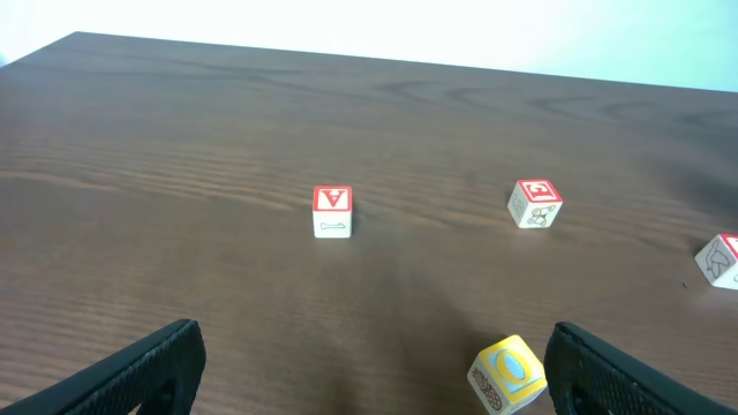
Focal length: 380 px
A robot must reject the incorrect claim about distance to the camera. Which does it reject: the cube at pixel (331, 197) is nearer or the block at pixel (505, 375) is nearer? -> the cube is nearer
Would it be a mistake to say the block at pixel (505, 375) is farther from the camera than the cube at pixel (331, 197)? -> yes
Which side of the cube at pixel (331, 197), left or right, should a spoon go if it must sit between the cube at pixel (331, 197) and the block at pixel (505, 375) in the picture? -> right
Using only one horizontal arrow key, which one, left or right, walks a crosshair from the cube at pixel (331, 197) onto the block at pixel (505, 375)? -> right
